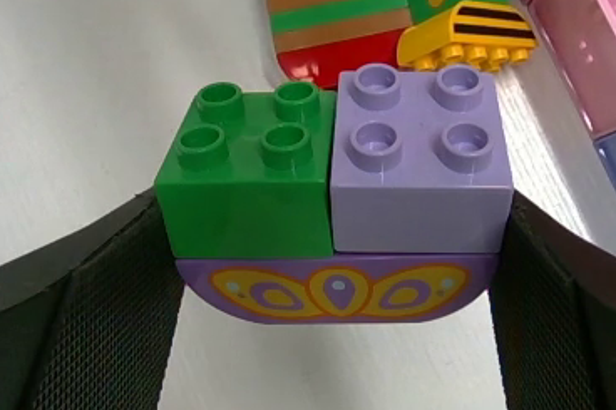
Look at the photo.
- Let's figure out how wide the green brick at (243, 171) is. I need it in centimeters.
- Around 3.1 centimeters, I'd say.
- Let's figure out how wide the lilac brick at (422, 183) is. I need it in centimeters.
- Around 3.2 centimeters, I'd say.
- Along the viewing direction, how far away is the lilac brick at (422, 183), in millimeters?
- Maybe 114 millimeters.
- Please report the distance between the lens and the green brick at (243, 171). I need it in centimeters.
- It's roughly 11.9 centimeters from the lens.
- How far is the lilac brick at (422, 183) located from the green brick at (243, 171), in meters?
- They're about 0.033 meters apart.
